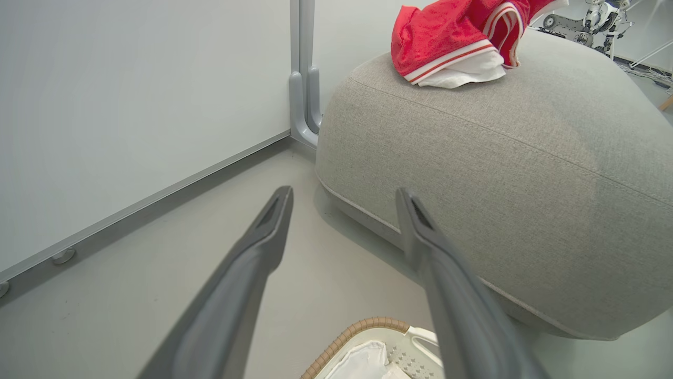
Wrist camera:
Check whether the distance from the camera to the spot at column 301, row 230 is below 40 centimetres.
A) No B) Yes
A) No

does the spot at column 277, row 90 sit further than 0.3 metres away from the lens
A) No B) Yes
B) Yes

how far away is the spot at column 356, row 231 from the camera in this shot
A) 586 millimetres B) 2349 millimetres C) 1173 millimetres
A) 586 millimetres

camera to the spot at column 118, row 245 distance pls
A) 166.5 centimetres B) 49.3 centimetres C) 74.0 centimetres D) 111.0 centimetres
B) 49.3 centimetres

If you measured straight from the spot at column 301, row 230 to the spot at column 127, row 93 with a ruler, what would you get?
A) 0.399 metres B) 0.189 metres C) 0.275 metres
A) 0.399 metres

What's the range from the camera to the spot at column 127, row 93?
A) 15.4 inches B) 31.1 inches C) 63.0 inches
A) 15.4 inches

